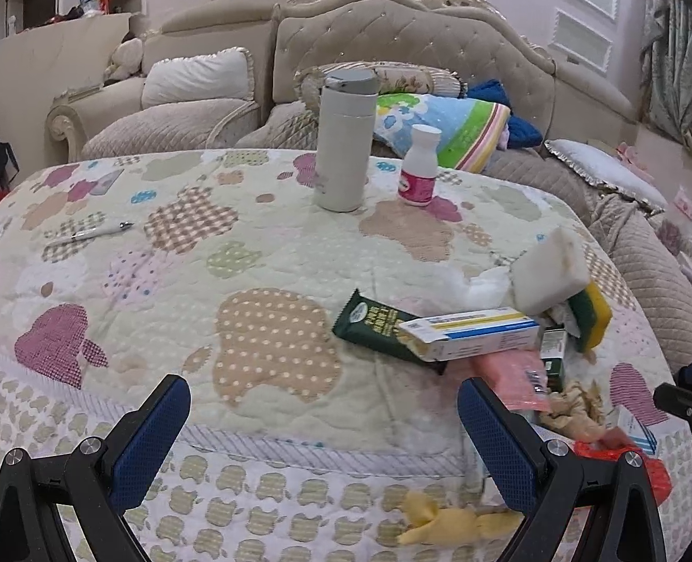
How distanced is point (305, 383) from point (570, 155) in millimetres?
1722

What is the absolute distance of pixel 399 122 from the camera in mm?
907

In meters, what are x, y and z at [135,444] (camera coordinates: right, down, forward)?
(-0.056, 0.044, 0.064)

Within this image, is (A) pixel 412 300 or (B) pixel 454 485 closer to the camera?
(B) pixel 454 485

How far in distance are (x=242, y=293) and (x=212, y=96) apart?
5.025ft

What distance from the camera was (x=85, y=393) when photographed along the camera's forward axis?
0.177m

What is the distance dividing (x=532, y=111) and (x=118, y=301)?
72.37 inches

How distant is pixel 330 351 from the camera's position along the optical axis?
0.243m

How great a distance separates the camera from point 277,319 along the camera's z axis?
0.260 metres

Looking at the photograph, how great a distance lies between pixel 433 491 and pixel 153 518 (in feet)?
0.591

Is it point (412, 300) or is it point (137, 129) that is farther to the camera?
point (137, 129)

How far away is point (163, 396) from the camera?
8.7 centimetres

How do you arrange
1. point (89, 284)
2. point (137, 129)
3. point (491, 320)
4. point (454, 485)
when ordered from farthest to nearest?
point (137, 129) → point (89, 284) → point (491, 320) → point (454, 485)

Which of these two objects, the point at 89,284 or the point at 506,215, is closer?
the point at 89,284

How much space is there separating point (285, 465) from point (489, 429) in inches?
5.47

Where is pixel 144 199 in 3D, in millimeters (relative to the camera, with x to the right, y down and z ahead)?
(-289, -122, 385)

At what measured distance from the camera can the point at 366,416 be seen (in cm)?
20.6

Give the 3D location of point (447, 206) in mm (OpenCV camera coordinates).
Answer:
(147, -108, 437)

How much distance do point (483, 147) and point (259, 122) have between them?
1.120 m

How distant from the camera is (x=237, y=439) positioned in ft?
0.596

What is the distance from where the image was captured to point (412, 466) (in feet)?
0.592

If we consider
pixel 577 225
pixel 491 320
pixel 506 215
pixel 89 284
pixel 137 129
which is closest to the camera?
pixel 491 320

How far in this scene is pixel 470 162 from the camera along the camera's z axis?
3.120 feet
